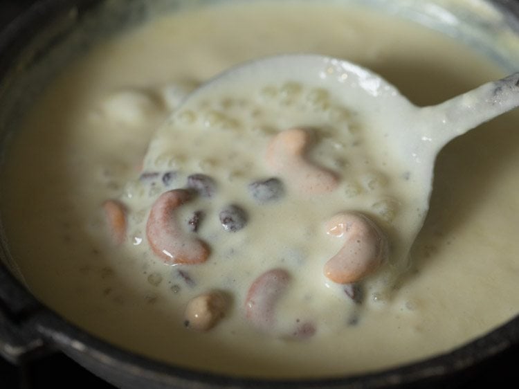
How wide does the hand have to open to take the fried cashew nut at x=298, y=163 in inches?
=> Roughly 0.5 inches.
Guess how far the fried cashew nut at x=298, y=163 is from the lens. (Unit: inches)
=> Close to 12.9 inches.
